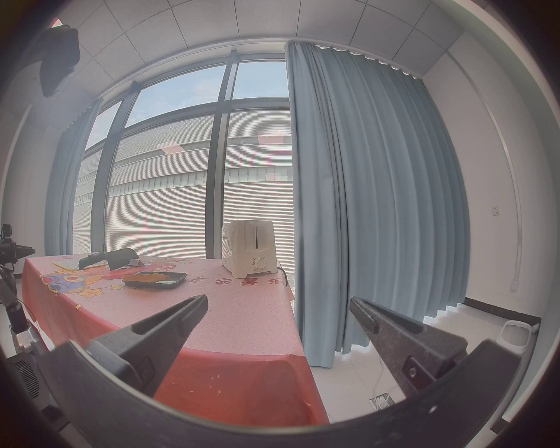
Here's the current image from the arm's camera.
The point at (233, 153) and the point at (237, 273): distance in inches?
approximately 38.6 inches

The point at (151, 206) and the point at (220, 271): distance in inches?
approximately 43.1 inches

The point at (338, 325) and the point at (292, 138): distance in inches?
approximately 48.2 inches

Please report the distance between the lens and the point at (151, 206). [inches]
approximately 41.0 inches

